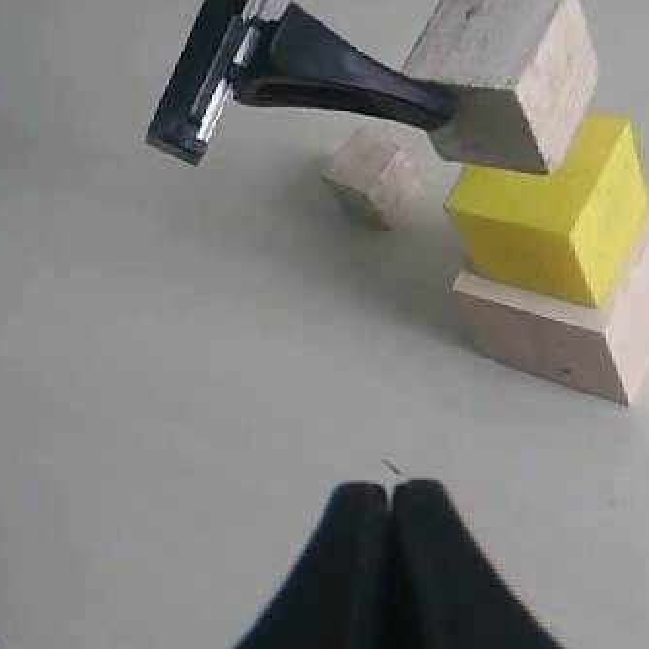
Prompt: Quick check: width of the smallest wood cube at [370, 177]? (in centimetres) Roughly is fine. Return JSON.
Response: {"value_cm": 5}

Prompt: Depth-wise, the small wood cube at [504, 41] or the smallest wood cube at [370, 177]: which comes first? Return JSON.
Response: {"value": "small wood cube"}

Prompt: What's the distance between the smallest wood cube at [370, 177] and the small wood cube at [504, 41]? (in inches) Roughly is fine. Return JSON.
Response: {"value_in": 10}

